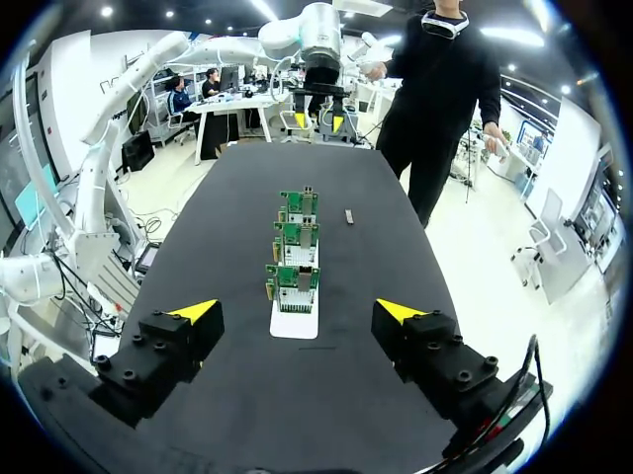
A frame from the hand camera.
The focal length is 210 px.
the module seen at <348, 214> distance from lens: 0.5 metres
pixel <149, 332> or pixel <205, 124> in front: pixel <149, 332>
pixel <248, 116> minus pixel <463, 276> depth: 1.6 metres
the stand seen at <294, 321> z-depth: 0.3 metres
distance camera to pixel <430, 239>: 1.5 metres
distance camera to pixel <333, 303>: 0.4 metres
